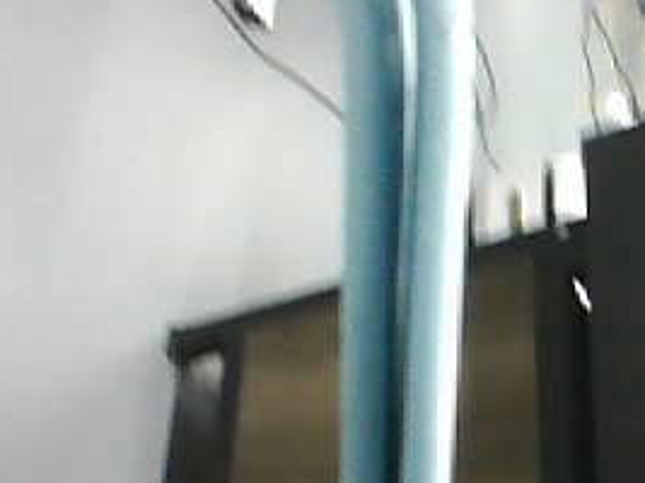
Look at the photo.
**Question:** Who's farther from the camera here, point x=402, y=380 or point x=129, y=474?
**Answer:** point x=129, y=474

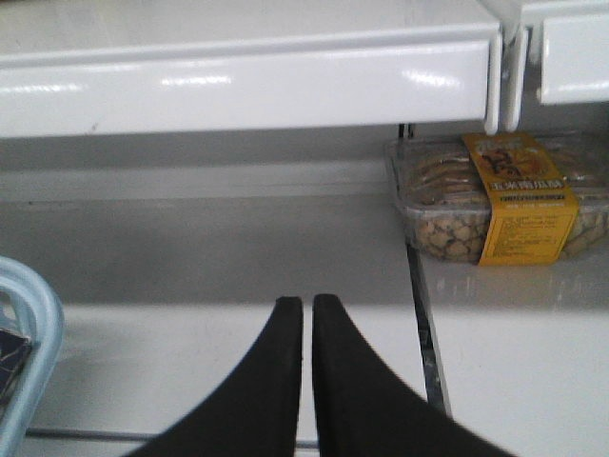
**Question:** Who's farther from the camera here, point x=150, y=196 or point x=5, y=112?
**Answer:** point x=150, y=196

